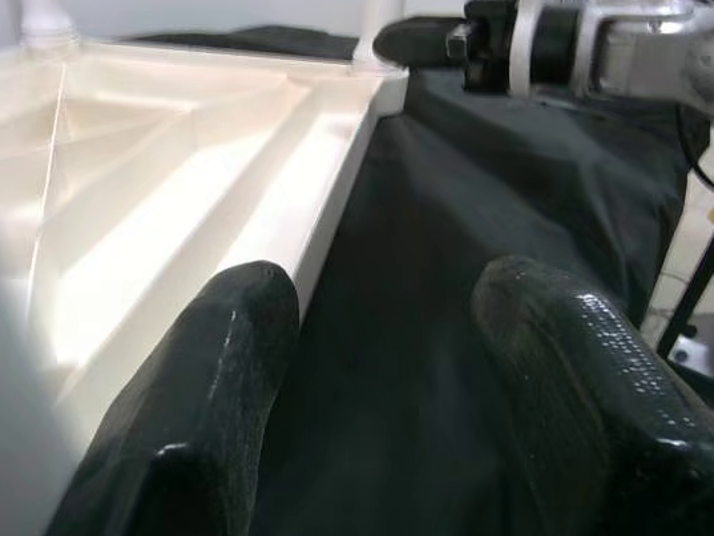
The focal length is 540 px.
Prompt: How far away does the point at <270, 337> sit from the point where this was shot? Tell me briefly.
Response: The depth is 0.080 m.

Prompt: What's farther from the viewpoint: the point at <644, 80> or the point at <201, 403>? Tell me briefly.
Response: It would be the point at <644, 80>.

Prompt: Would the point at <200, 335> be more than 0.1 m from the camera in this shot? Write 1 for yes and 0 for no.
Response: 0

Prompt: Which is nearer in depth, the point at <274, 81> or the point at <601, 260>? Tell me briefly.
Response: That would be the point at <601, 260>.

